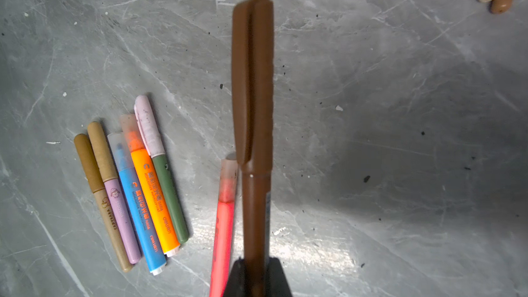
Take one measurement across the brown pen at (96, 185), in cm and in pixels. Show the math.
Actual size ≈ 13.8 cm
Edge pixels: (79, 134), (126, 272)
Size in pixels = √((126 − 79)² + (272 − 134)²) = 146 px
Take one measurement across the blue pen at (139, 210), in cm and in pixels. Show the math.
Actual size ≈ 13.3 cm
Edge pixels: (113, 133), (160, 272)
Size in pixels = √((160 − 113)² + (272 − 133)²) = 147 px
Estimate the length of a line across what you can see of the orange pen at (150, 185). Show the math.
Actual size ≈ 13.3 cm
Edge pixels: (126, 114), (173, 254)
Size in pixels = √((173 − 126)² + (254 − 114)²) = 148 px
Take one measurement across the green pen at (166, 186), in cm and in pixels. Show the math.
Actual size ≈ 13.9 cm
Edge pixels: (138, 96), (184, 242)
Size in pixels = √((184 − 138)² + (242 − 96)²) = 153 px
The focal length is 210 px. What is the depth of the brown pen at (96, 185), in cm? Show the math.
Depth = focal length × actual size / size in pixels = 210 × 13.8 / 146 = 19.8 cm
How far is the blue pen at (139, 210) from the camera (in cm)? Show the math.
Depth = focal length × actual size / size in pixels = 210 × 13.3 / 147 = 19.0 cm
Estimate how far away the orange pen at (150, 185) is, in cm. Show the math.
Depth = focal length × actual size / size in pixels = 210 × 13.3 / 148 = 18.9 cm
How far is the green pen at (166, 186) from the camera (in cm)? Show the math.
Depth = focal length × actual size / size in pixels = 210 × 13.9 / 153 = 19.1 cm
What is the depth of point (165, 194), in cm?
19.6
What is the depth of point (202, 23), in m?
0.20
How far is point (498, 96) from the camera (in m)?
0.16
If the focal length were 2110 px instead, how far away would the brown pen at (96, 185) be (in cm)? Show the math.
Depth = focal length × actual size / size in pixels = 2110 × 13.8 / 146 = 199.4 cm
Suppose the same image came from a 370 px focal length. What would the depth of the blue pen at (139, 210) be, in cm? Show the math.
Depth = focal length × actual size / size in pixels = 370 × 13.3 / 147 = 33.5 cm
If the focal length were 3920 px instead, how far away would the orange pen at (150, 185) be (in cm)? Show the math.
Depth = focal length × actual size / size in pixels = 3920 × 13.3 / 148 = 352.3 cm
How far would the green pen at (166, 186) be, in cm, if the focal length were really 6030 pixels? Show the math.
Depth = focal length × actual size / size in pixels = 6030 × 13.9 / 153 = 547.8 cm
